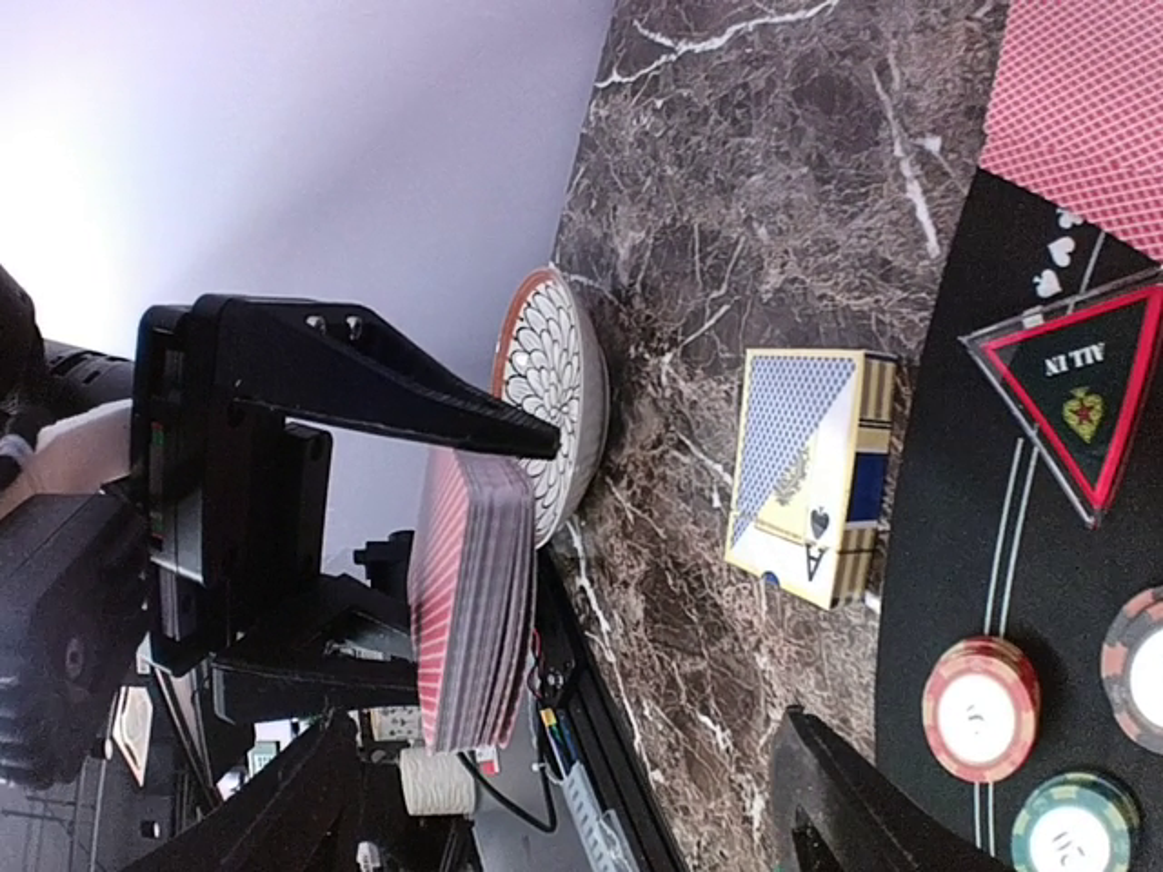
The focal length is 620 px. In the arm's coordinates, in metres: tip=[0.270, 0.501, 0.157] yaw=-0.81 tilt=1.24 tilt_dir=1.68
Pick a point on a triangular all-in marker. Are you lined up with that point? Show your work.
Triangular all-in marker: pixel (1073, 362)
Where the gripper would land if it went straight down: (982, 647)
Offset right in the picture ≈ 0.032 m
Offset up in the picture ≈ 0.076 m
Picture right, in the arm's axes = (cos(yaw), sin(yaw)) = (cos(-0.81), sin(-0.81)) = (0.689, -0.724)
Picture up, in the arm's axes = (-sin(yaw), cos(yaw)) = (0.724, 0.689)
Move = offset right · picture right + offset up · picture up = 0.032 · (0.689, -0.724) + 0.076 · (0.724, 0.689) = (0.077, 0.029) m
Goal = tip + move = (0.270, 0.501) + (0.077, 0.029) = (0.347, 0.530) m
Distance to move = √(0.077² + 0.029²) = 0.082 m
Lined up (within 0.02 m)? 0.082 ≥ 0.02, so no
